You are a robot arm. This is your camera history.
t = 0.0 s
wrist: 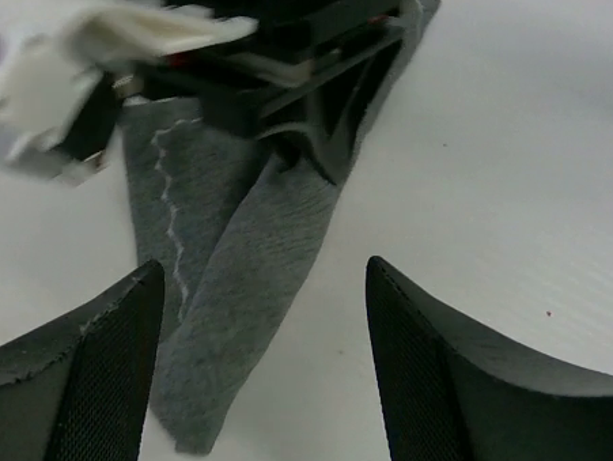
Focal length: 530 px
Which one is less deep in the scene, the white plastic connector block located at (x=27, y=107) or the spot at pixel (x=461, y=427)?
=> The spot at pixel (x=461, y=427), it seems.
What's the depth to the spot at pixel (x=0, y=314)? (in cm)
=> Depth: 26.4cm.
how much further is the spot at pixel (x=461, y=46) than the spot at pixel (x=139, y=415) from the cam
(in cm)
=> It's 18.8cm farther away.
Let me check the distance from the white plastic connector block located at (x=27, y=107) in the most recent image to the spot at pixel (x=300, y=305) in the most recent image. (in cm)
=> Close to 17.3cm.
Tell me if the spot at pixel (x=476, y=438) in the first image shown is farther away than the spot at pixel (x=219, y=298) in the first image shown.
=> No
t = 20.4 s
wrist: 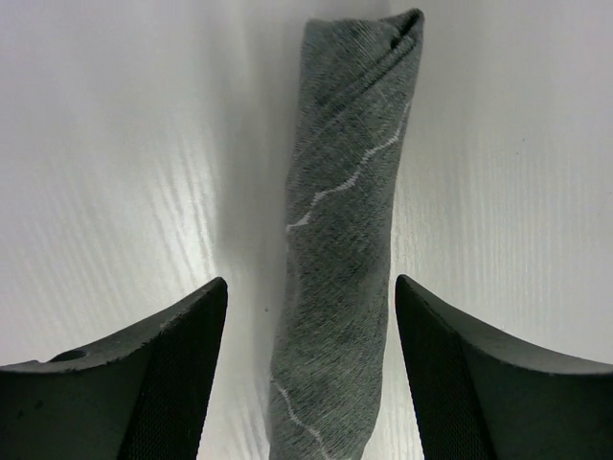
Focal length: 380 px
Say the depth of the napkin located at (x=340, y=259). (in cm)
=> 14.5cm, roughly.
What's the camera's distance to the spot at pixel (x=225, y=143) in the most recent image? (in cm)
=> Somewhere near 16.4cm.
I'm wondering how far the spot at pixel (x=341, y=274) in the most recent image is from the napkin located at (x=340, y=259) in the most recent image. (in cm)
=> My estimate is 0.7cm.
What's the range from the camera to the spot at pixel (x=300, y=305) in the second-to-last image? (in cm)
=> Estimated at 26.1cm.
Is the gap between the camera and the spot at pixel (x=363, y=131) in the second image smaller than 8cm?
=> No
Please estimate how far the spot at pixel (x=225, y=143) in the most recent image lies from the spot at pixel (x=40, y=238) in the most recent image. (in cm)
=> Just about 9.5cm.
